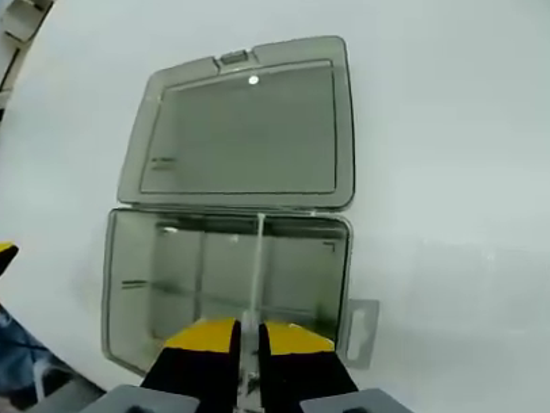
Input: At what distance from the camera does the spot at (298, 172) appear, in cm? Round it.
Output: 16 cm
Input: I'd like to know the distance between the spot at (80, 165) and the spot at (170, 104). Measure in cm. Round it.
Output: 16 cm
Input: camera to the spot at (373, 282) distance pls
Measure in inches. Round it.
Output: 6 in
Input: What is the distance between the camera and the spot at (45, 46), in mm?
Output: 422 mm
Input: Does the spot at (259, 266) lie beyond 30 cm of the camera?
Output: No
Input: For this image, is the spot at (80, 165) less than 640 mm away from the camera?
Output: Yes
